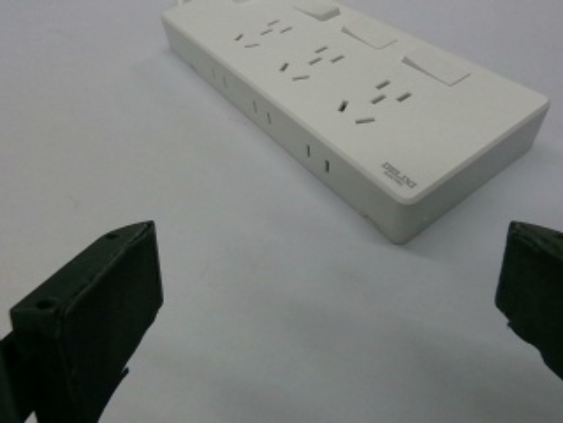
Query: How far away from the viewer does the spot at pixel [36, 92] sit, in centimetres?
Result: Somewhere near 25.0 cm.
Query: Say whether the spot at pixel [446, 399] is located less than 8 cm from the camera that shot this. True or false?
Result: false
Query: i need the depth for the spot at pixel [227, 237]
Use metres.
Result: I'd say 0.158 m.
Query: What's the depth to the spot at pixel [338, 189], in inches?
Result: About 6.3 in.
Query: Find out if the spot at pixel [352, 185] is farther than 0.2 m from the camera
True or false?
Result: false
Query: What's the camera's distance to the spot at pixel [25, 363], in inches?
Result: Somewhere near 2.4 in.
